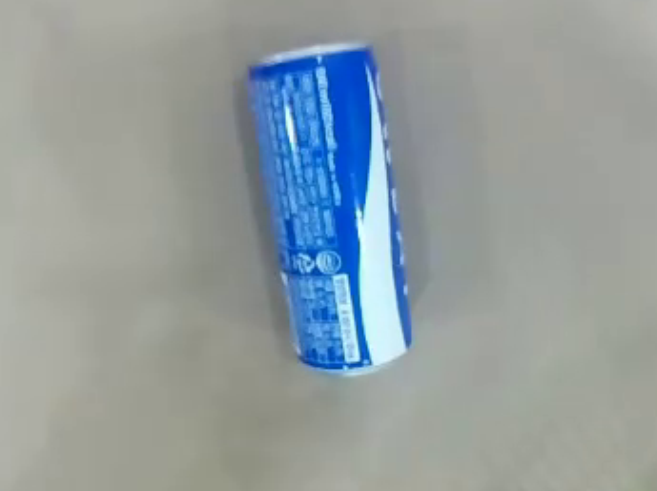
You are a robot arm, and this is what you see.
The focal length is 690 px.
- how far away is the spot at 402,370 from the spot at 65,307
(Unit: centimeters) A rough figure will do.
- The spot at 402,370 lies at a distance from the spot at 65,307 of about 17 cm.
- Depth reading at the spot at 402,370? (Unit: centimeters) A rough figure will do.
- Looking through the camera, the spot at 402,370 is about 33 cm away.
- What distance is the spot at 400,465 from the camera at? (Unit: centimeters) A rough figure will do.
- The spot at 400,465 has a depth from the camera of 34 cm.
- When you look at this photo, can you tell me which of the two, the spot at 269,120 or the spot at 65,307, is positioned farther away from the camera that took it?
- As for the spot at 269,120 and the spot at 65,307, the farther away is the spot at 65,307.
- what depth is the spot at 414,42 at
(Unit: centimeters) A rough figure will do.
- The depth of the spot at 414,42 is 29 cm.
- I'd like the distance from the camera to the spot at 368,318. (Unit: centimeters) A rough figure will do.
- The depth of the spot at 368,318 is 28 cm.
